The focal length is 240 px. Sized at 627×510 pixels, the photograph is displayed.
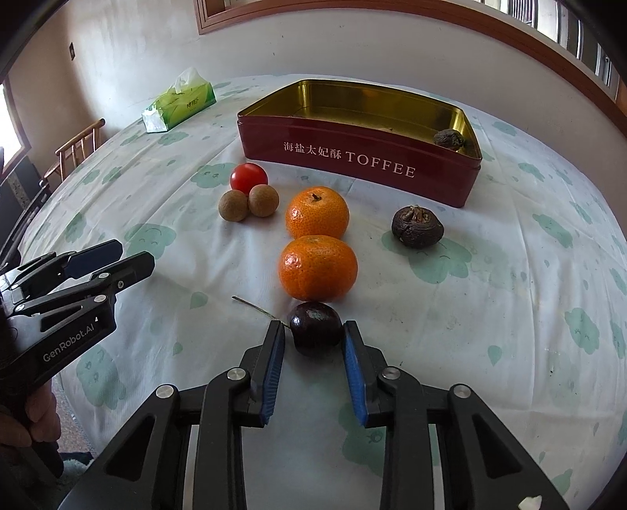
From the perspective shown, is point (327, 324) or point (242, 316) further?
point (242, 316)

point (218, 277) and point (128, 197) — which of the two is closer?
point (218, 277)

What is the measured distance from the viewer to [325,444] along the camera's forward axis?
96 mm

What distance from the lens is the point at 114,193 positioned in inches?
9.26

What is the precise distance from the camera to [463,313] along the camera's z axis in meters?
0.13

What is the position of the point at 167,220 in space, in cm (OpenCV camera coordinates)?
(-13.3, -4.2, 19.0)

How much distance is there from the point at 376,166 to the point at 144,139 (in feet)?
1.46

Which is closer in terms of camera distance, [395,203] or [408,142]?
[408,142]

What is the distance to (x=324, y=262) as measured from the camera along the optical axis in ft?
0.38

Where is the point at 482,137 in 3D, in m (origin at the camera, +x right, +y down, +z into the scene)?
(0.281, -0.213, 0.283)

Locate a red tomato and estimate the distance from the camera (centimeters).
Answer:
(248, 177), 17.8 centimeters

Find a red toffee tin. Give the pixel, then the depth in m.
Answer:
(353, 164), 0.197 m

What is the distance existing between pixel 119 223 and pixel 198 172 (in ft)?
0.35

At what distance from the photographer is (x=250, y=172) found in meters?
0.18

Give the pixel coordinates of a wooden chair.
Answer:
(77, 146)

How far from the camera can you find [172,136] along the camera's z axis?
0.31m

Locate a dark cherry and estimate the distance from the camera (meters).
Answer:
[316, 328], 0.110 meters

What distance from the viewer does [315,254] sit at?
117mm

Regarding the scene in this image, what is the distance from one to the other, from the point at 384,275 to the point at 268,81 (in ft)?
1.93

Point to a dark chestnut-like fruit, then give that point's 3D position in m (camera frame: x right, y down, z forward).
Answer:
(417, 227), at (0.069, -0.026, 0.147)

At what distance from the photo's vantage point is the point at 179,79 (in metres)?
0.30

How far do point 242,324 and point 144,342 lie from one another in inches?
2.91
